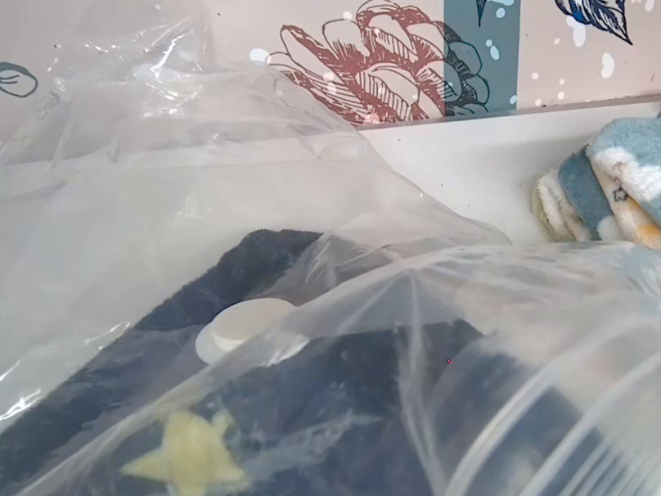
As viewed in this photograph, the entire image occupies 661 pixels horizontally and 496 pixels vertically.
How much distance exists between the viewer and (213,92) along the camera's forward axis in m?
0.585

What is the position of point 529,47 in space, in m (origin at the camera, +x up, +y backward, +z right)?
(0.211, -0.578, 0.223)

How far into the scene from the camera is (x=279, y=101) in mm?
595

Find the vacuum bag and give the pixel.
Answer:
(566, 398)

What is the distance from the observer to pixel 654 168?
0.315 metres

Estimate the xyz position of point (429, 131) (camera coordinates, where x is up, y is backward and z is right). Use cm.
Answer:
(11.7, -57.7, 10.8)

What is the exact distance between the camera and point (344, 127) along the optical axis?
604 millimetres

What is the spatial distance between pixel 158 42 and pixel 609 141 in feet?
1.395

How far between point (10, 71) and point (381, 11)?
0.345 m

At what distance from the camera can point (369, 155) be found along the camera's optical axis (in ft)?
1.799

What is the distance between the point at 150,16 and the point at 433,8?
267 millimetres

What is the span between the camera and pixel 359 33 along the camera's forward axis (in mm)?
565

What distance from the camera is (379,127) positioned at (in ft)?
2.059

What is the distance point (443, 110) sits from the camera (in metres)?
0.623
